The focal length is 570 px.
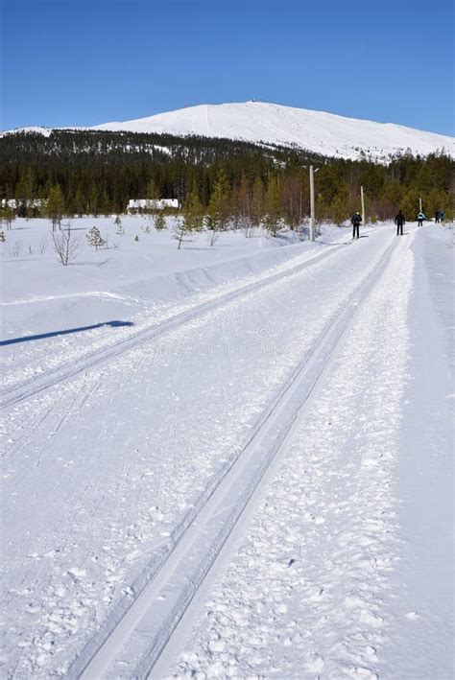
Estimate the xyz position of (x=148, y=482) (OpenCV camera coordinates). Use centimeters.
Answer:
(-54, 98, 388)

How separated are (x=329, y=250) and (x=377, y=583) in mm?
23085

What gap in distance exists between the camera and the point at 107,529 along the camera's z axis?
10.8 feet

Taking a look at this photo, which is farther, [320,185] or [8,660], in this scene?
[320,185]

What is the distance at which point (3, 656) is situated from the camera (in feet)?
7.82

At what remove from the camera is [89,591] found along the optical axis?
2.77 m

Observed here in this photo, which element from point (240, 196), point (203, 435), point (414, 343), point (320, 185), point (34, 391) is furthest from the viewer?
point (320, 185)

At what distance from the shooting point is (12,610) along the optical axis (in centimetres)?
265

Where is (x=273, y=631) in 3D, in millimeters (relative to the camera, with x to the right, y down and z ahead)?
(198, 1266, 2463)

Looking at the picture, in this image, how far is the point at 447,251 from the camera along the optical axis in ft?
77.5

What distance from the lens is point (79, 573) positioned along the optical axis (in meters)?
2.91

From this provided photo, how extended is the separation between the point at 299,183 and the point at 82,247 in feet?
86.8

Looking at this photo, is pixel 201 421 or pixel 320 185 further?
pixel 320 185

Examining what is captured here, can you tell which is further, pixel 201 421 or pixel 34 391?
pixel 34 391

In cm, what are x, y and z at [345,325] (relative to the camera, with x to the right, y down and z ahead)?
(184, -23, 888)

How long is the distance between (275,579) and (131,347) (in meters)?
5.33

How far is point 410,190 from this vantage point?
79.8m

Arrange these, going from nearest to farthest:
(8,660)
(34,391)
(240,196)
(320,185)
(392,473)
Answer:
(8,660) < (392,473) < (34,391) < (240,196) < (320,185)

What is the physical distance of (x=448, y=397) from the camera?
206 inches

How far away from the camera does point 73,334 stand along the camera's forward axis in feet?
29.6

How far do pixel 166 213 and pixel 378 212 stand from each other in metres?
31.8

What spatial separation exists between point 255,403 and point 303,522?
2160 mm

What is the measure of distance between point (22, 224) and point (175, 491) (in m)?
53.6
